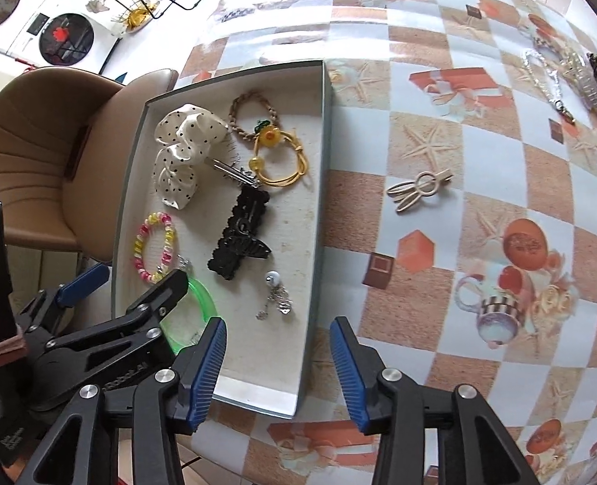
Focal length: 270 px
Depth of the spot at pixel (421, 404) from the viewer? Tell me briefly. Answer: The camera sees the spot at pixel (421, 404) at a depth of 2.4 inches.
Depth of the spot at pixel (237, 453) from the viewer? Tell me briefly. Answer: The camera sees the spot at pixel (237, 453) at a depth of 7.9 inches.
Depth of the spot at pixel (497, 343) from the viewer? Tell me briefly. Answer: The camera sees the spot at pixel (497, 343) at a depth of 6.3 inches.
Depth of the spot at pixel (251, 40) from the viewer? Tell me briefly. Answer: The camera sees the spot at pixel (251, 40) at a depth of 10.1 inches.
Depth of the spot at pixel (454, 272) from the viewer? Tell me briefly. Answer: The camera sees the spot at pixel (454, 272) at a depth of 7.1 inches.
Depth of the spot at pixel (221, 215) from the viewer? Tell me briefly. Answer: The camera sees the spot at pixel (221, 215) at a depth of 9.2 inches.
